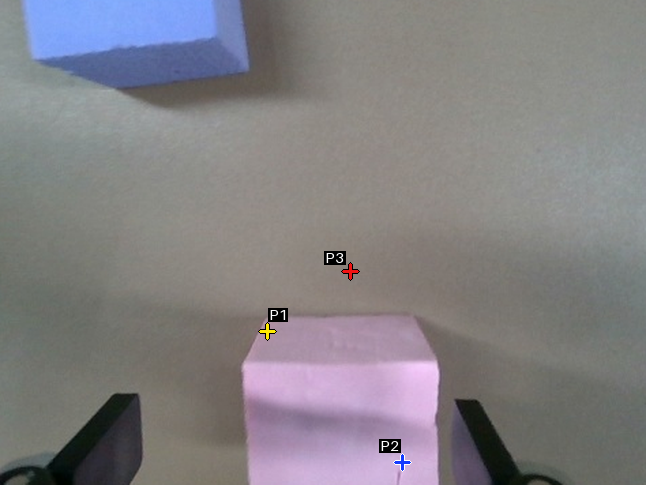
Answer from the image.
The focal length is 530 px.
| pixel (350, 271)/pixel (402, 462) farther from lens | Pixel (350, 271) |
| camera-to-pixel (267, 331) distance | 205 millimetres |
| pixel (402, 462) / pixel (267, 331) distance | 69 millimetres |
